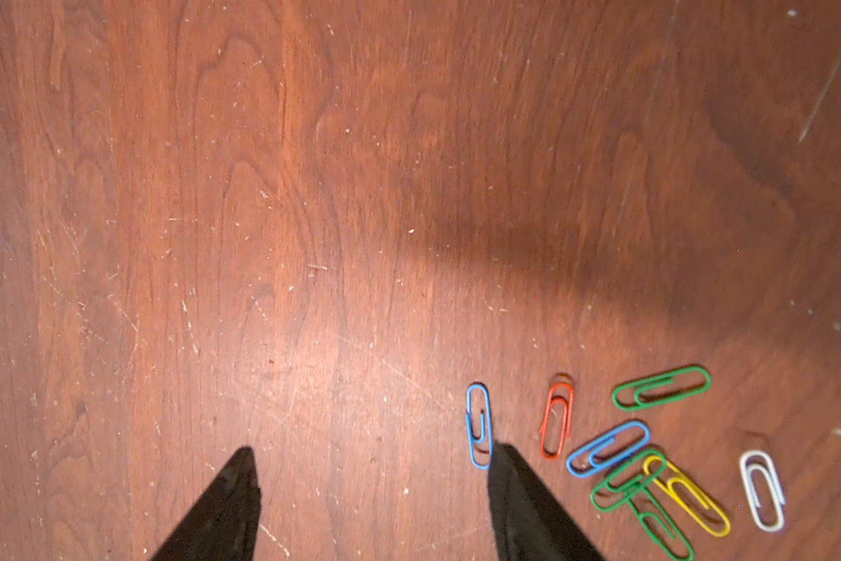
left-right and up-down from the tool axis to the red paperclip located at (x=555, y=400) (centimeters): right: 6, down: 2
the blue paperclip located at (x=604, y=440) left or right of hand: right
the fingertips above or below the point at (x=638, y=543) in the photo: above
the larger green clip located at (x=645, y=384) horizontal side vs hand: right
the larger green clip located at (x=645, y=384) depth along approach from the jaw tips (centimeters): 4
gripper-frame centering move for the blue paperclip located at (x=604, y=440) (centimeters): right: 8, down: 3
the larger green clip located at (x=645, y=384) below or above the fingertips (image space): above
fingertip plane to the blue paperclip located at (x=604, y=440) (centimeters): 3
